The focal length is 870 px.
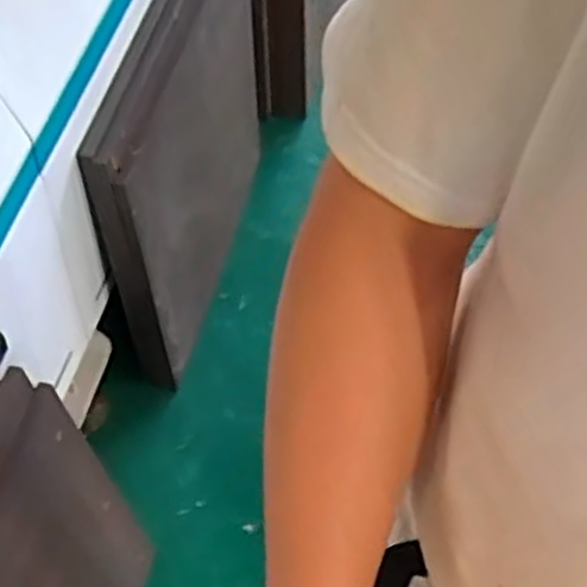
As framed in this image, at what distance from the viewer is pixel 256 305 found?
1.711m

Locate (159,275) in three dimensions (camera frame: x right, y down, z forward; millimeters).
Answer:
(-230, -28, 1487)

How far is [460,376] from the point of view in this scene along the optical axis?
1.383 feet

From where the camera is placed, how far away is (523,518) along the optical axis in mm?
376

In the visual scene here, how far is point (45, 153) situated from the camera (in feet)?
3.410

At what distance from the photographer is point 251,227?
183.2 cm

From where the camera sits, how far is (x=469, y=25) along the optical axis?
305mm

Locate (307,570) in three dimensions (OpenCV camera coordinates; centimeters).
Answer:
(0.6, 13.9, 42.5)

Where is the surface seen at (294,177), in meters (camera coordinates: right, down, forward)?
(-0.003, -0.249, 1.959)

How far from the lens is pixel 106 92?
118.6 cm

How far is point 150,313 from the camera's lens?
150.9cm

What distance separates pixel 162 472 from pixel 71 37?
0.753 meters

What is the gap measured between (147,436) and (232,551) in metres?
0.268

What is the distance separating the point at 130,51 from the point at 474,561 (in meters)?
0.996

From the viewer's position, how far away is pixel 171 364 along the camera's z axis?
162.2 centimetres
